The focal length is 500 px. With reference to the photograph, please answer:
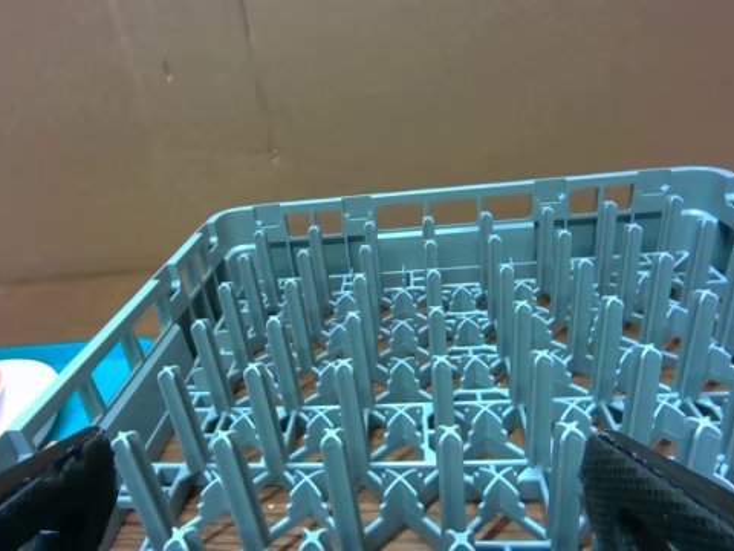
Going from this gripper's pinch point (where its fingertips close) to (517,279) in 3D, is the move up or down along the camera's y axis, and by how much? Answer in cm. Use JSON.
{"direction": "up", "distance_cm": 3.1}

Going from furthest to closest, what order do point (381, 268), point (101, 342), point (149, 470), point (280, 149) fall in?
point (280, 149), point (381, 268), point (101, 342), point (149, 470)

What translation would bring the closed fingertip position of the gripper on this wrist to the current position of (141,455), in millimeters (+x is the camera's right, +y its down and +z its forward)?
(-108, 54, 145)

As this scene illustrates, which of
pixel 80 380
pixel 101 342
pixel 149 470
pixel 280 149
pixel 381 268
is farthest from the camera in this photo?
pixel 280 149

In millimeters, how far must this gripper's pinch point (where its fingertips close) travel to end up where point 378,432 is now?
256

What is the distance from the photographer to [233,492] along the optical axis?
23.9 cm

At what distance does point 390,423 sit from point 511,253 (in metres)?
0.25

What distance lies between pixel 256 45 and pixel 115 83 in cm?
17.0

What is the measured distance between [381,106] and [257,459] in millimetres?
393

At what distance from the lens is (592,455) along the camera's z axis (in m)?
0.09

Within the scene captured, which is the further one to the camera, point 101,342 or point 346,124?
point 346,124

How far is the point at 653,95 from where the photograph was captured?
53.5 centimetres

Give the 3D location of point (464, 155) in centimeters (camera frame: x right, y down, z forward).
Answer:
(11.0, -13.7, 57.1)

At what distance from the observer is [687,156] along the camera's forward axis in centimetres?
56.1

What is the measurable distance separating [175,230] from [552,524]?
53.9 cm

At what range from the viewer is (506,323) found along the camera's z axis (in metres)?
0.37

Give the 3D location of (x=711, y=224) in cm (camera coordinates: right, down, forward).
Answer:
(30.6, -4.6, 44.8)

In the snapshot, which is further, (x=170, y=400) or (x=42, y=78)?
(x=42, y=78)

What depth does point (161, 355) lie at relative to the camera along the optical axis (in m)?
0.36

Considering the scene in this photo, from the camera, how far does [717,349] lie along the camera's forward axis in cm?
36.1

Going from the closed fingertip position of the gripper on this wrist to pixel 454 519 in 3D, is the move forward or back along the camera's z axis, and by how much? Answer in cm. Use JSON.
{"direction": "forward", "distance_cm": 15.2}

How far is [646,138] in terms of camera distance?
1.820ft

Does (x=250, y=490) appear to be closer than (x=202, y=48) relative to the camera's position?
Yes

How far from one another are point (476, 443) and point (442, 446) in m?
0.09

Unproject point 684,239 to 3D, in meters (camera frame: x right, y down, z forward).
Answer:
(0.298, -0.034, 0.475)

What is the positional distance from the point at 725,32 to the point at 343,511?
1.913ft

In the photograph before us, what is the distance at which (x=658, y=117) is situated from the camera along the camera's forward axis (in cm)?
54.5
